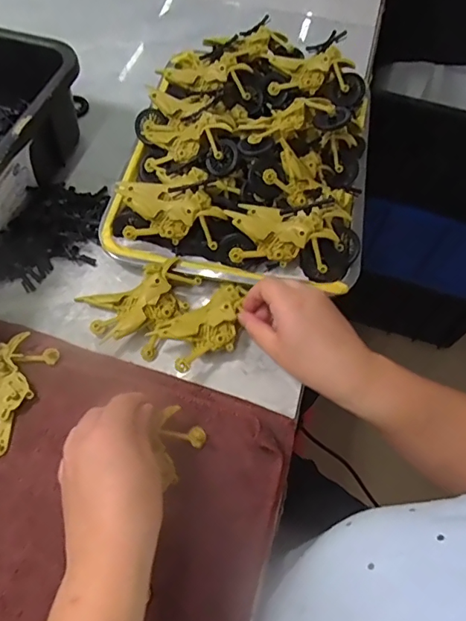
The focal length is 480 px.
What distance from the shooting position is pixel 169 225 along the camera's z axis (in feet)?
1.54

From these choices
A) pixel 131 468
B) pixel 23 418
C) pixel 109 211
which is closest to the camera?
pixel 131 468

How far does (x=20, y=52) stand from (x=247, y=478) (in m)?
0.50

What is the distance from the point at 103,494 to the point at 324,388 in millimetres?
182

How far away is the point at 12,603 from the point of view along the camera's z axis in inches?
13.11

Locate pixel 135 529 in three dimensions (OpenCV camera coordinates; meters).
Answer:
(-0.057, 0.129, 0.282)

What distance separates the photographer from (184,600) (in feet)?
1.09

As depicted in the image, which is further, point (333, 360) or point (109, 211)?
point (109, 211)

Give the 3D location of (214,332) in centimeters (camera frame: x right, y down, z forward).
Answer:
(-1.6, 2.0, 43.0)

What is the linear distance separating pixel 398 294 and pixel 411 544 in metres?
1.18

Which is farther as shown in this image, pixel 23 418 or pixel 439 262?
pixel 439 262

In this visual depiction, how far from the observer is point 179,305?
18.04 inches

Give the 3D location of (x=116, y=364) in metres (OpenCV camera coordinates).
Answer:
(-0.104, 0.048, 0.428)

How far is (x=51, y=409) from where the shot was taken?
40.3 cm

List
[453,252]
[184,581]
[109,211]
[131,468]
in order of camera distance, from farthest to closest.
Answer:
[453,252] → [109,211] → [184,581] → [131,468]

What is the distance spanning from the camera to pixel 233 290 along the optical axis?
454mm

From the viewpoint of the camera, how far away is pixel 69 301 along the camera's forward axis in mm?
465

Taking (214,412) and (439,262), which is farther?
(439,262)

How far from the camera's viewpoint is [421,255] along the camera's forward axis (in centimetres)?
113.7

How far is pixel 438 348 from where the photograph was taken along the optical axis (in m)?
1.44

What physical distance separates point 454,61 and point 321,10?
48.0 centimetres

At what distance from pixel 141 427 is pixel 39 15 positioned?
0.74 metres

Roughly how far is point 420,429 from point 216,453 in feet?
0.53
